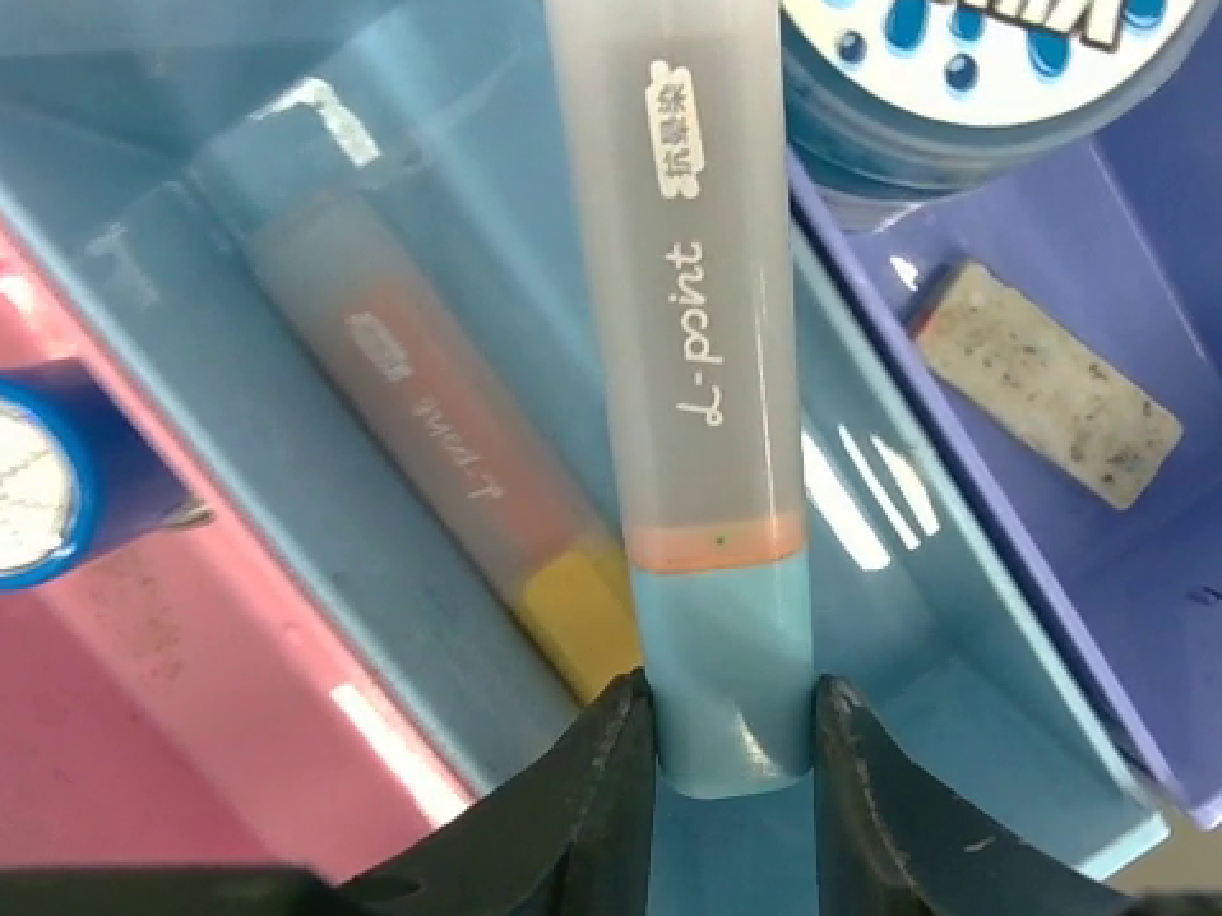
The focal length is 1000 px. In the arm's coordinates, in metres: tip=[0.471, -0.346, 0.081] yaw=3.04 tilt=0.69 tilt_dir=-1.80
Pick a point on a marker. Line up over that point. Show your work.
Marker: pixel (669, 39)
Going straight down, the gripper lands at: (731, 698)
Offset right in the picture ≈ -0.008 m
Offset up in the picture ≈ 0.082 m
Picture right, in the arm's axes = (cos(yaw), sin(yaw)) = (cos(3.04), sin(3.04)) = (-0.995, 0.101)
Picture up, in the arm's axes = (-sin(yaw), cos(yaw)) = (-0.101, -0.995)
Move = offset right × picture right + offset up × picture up = -0.008 × (-0.995, 0.101) + 0.082 × (-0.101, -0.995) = (0.000, -0.082) m
New position = tip + move = (0.471, -0.346) + (0.000, -0.082) = (0.471, -0.428) m
Distance to move = √(0.000² + (-0.082)²) = 0.082 m
Lined up before moving (within 0.02 m)? 0.082 ≥ 0.02, so no
